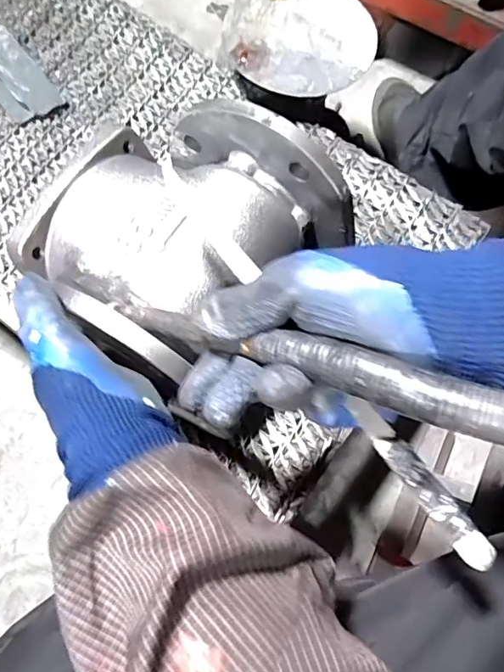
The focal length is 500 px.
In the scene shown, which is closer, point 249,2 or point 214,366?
point 214,366

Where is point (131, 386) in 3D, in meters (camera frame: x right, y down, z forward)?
(-0.064, 0.027, 0.261)

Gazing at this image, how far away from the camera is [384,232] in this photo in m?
0.542

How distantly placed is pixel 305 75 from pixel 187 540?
0.514 m

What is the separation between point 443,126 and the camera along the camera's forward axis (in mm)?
630

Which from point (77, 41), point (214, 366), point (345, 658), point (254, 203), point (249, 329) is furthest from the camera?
point (77, 41)

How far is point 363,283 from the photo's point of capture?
8.45 inches

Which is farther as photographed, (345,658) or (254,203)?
(254,203)

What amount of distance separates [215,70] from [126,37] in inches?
4.53

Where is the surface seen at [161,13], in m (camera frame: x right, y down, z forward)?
(-0.161, -0.569, 0.904)

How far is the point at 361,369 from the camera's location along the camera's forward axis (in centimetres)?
20.8

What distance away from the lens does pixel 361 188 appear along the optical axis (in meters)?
0.557

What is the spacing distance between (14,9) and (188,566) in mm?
691

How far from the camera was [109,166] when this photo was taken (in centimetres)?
39.1

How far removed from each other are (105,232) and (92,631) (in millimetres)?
260

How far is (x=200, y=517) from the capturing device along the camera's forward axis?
196 millimetres

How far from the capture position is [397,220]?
54.6 cm

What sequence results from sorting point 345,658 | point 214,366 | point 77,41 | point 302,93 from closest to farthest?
point 345,658, point 214,366, point 302,93, point 77,41

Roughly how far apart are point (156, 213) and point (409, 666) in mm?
320

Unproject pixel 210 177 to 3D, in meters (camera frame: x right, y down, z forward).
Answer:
(-0.031, -0.119, 0.380)

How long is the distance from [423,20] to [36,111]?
0.567m

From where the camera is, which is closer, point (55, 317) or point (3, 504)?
point (55, 317)

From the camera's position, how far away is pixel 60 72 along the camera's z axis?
0.586 meters
